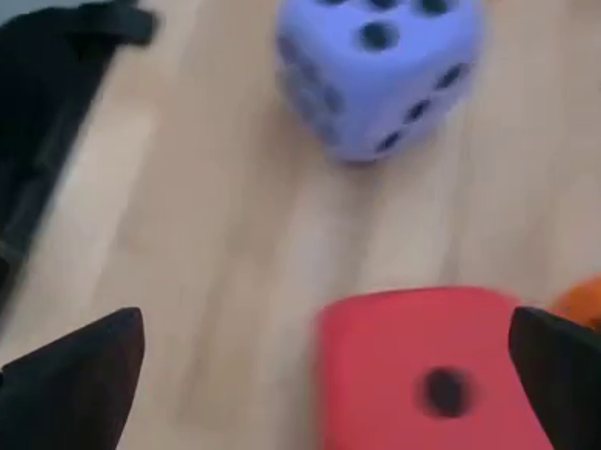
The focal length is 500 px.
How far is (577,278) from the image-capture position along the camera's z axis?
0.253 m

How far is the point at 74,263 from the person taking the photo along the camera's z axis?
0.856 feet

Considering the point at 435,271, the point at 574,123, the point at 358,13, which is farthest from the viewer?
the point at 574,123

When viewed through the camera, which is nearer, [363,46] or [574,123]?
[363,46]

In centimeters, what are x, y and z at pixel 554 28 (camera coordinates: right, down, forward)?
(15.3, -11.9, 31.3)

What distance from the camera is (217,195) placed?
0.274 metres

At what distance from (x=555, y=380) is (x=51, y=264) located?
247mm

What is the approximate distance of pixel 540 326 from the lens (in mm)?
97

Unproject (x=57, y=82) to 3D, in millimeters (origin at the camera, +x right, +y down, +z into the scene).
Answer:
(-150, -88, 304)

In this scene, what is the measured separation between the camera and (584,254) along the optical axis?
25.8cm

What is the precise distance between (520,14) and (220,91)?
191 mm

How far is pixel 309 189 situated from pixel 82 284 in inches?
5.15

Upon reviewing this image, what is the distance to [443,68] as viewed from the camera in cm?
23.2

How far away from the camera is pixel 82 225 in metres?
0.269

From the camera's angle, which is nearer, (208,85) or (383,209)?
(383,209)

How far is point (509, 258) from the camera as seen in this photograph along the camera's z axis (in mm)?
258

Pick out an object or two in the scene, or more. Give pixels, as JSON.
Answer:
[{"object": "red die", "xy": [421, 387]}]

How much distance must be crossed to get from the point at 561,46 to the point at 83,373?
1.067 feet
